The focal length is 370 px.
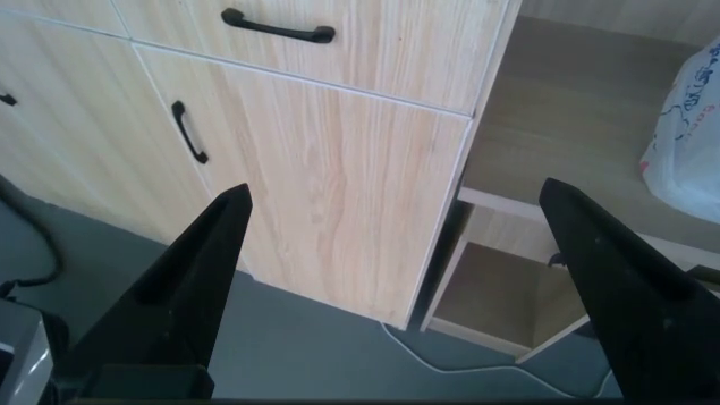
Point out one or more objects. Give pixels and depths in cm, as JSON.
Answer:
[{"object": "cabinet door", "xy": [325, 192], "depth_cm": 61.5}]

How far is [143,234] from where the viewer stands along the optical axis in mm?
1199

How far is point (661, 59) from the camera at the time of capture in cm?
67.0

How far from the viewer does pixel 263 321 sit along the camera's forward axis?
3.696ft

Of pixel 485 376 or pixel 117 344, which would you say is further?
pixel 485 376

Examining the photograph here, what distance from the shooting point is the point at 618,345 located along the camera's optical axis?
0.297 ft

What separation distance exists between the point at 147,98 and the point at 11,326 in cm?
81.4

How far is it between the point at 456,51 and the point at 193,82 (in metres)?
0.353

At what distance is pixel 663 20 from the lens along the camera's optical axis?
0.681 m

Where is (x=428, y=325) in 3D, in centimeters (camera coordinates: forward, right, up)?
(104.7, 19.5, -34.8)

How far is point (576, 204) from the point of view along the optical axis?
0.112 metres

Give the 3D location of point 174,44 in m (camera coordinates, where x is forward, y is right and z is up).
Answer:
(0.466, -0.231, 0.196)

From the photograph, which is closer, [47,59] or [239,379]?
[47,59]

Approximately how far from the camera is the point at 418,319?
1.105 metres

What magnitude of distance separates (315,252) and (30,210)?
1.377m

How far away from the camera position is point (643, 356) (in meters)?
0.082

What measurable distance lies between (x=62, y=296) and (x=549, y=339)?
1514 millimetres
